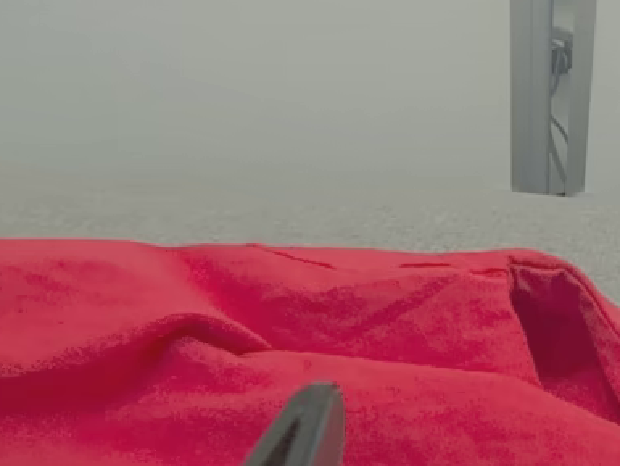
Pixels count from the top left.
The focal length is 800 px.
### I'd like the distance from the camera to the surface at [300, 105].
About 794 millimetres.

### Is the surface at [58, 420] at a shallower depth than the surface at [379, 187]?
Yep.

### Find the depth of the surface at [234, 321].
About 252 millimetres.

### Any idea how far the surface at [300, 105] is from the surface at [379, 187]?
About 349 millimetres.

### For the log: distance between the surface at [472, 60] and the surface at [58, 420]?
About 558 millimetres.

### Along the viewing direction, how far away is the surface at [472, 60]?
About 711 millimetres.

